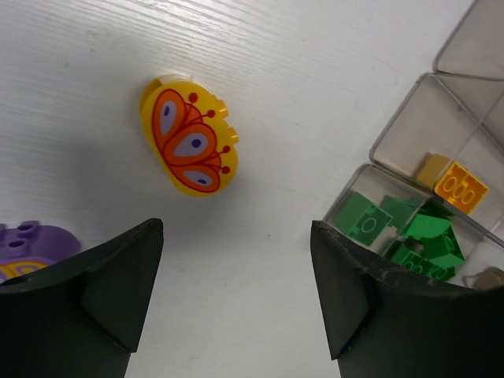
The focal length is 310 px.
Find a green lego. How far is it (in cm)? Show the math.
Location: (359, 220)
Opposite edges: (343, 207), (379, 233)
Size in pixels = sqrt((379 - 343)**2 + (233 - 207)**2) = 44 px
Actual size ~ 3.5 cm
Distance from the camera = focal length * actual size / size in pixels = 310 * 3.5 / 44 = 24.7 cm
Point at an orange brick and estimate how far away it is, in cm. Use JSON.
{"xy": [457, 187], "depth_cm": 25.7}
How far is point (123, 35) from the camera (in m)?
0.153
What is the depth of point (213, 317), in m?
0.260
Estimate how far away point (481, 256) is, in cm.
34.3
